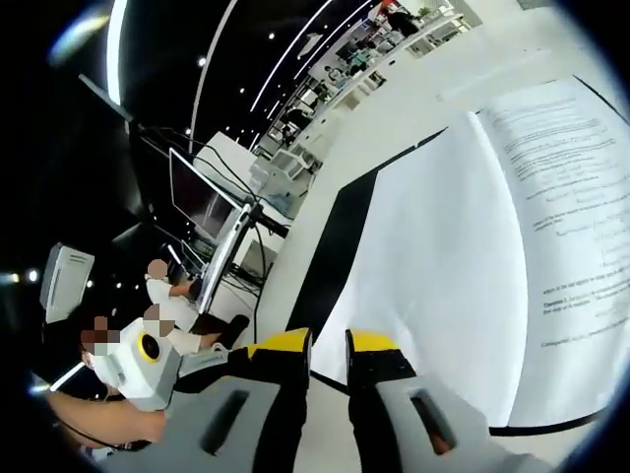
[request] Which lies at the greater depth: point (320, 294) or point (415, 186)? Answer in JSON.
[reply] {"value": "point (320, 294)"}
[request] Is point (426, 172) nearer to the camera than point (322, 226), or the other way round? Answer in JSON.
[reply] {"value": "point (426, 172)"}
[request] depth from camera for point (197, 206)
(Unit: inches) Answer in JSON.
[reply] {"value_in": 20.8}
